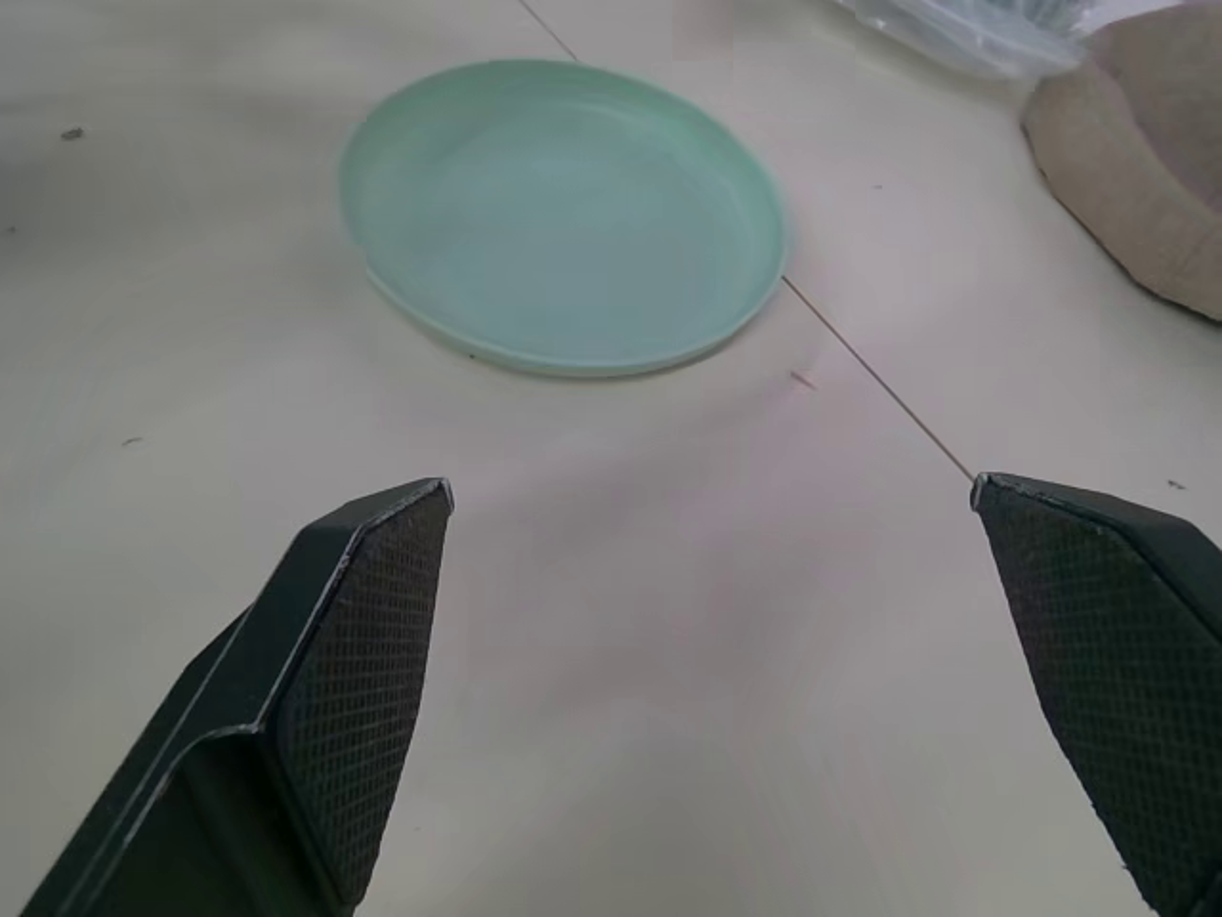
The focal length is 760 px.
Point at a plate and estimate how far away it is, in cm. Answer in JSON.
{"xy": [564, 213], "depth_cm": 36.0}
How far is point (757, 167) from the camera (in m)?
0.364
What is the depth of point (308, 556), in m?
0.073
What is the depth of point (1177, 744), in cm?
6.6
